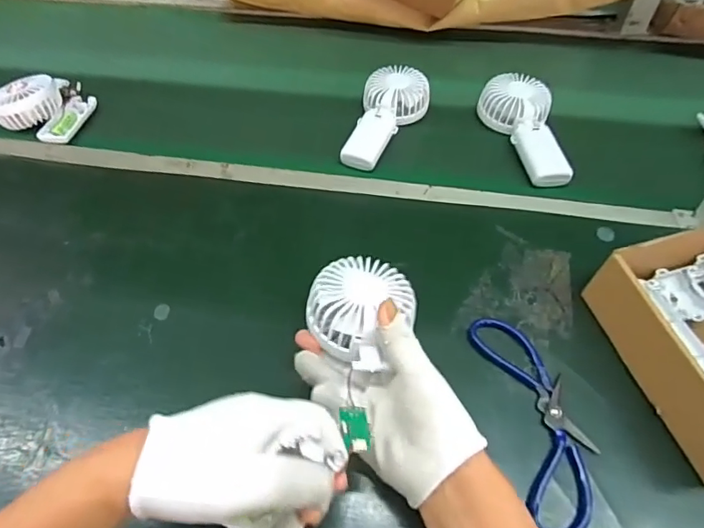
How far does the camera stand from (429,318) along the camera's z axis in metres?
0.478

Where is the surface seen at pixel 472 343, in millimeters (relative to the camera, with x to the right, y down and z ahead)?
(105, 68, 461)

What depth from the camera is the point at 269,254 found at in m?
0.509

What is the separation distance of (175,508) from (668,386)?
37.1 centimetres

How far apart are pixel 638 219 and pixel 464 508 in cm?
37.2

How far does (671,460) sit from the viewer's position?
1.382 feet

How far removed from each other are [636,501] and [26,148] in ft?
2.488

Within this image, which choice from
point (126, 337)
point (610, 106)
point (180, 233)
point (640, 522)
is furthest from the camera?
point (610, 106)

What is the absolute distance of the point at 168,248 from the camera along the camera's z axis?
1.652ft

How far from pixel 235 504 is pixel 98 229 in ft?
1.183

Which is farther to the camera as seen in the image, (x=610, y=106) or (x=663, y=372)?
(x=610, y=106)

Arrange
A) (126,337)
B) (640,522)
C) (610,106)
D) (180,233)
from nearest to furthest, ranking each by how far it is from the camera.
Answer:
(640,522) < (126,337) < (180,233) < (610,106)

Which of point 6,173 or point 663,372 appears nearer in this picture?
point 663,372

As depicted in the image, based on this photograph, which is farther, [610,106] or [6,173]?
[610,106]

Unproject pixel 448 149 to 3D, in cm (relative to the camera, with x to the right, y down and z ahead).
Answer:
(13.5, -16.8, 70.8)

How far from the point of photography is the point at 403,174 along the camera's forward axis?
0.739 metres

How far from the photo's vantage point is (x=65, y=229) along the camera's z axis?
521mm

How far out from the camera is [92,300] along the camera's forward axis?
46.9 cm

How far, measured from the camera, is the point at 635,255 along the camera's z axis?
453 mm

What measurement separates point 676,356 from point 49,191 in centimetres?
64.0

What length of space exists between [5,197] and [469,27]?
710mm

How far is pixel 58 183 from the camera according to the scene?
552mm

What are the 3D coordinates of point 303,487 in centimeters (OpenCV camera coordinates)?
(-3.1, 13.0, 30.3)
